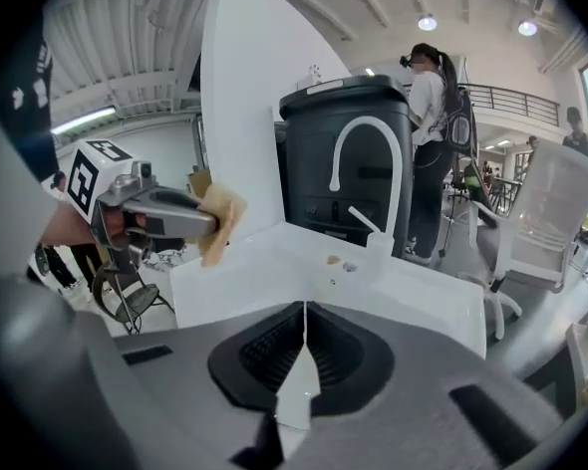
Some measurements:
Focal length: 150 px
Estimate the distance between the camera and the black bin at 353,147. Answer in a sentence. The black bin at 353,147 appears at a camera distance of 45.4 cm.
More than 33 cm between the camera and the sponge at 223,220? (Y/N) N
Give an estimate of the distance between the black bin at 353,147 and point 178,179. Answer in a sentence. Measured point to point, the black bin at 353,147 and point 178,179 are 415.8 cm apart.
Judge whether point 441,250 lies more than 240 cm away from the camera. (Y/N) N
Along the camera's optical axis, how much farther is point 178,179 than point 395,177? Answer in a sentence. The depth gap between point 395,177 and the farther point 178,179 is 288.8 cm.
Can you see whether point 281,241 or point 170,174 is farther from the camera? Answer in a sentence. Seen from the camera, of point 281,241 and point 170,174 the further one is point 170,174.
